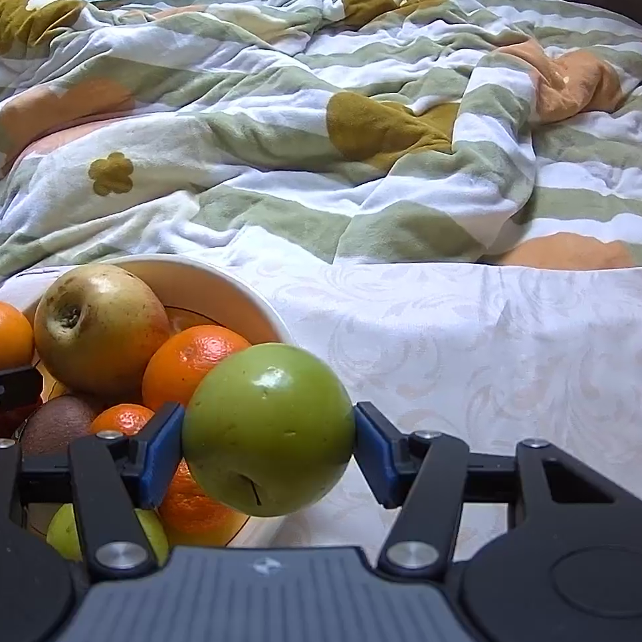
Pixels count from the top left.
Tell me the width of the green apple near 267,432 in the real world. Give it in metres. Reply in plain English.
The green apple near 267,432 has a width of 0.044 metres.

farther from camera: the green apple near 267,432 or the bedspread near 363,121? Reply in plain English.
Looking at the green apple near 267,432 and the bedspread near 363,121, the one further back is the bedspread.

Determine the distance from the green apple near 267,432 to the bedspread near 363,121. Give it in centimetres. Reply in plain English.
The vector from the green apple near 267,432 to the bedspread near 363,121 has a length of 54.2 centimetres.

